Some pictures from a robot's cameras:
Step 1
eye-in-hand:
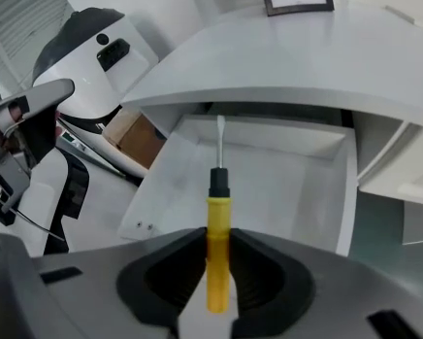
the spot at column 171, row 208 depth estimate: 32.0 centimetres
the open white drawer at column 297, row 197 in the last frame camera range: 22.8 centimetres
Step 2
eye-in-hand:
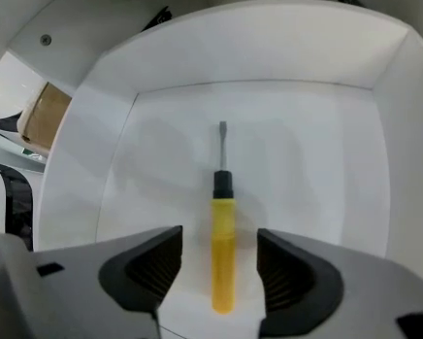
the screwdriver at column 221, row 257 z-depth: 9.7 centimetres
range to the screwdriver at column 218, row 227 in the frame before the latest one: 10.6 centimetres
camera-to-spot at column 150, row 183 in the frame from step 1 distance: 28.7 centimetres
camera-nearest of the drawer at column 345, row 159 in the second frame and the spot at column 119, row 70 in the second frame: the drawer at column 345, row 159 in the second frame
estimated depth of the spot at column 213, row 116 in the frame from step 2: 14.1 centimetres
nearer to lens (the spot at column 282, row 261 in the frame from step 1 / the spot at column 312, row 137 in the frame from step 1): the spot at column 282, row 261 in the frame from step 1
